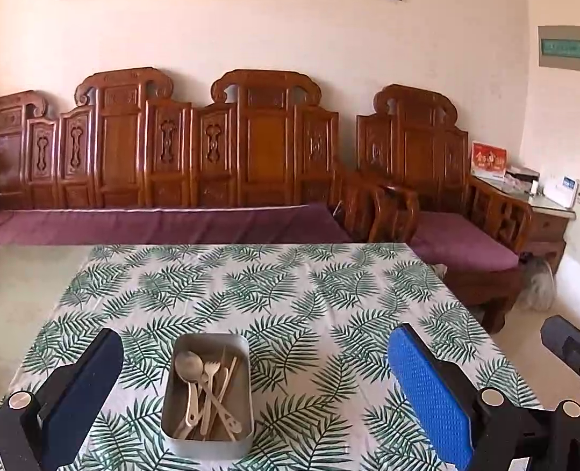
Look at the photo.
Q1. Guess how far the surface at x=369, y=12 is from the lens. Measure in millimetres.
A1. Approximately 1362 millimetres.

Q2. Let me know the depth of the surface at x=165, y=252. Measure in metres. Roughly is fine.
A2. 0.85 metres from the camera.

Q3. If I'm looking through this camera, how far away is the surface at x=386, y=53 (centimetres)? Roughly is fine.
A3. 146 centimetres from the camera.

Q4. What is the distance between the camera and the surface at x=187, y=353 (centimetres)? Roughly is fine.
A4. About 49 centimetres from the camera.

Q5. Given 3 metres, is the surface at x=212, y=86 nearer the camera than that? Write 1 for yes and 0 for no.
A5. 1

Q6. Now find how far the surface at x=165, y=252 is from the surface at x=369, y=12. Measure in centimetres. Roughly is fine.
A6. Just about 148 centimetres.

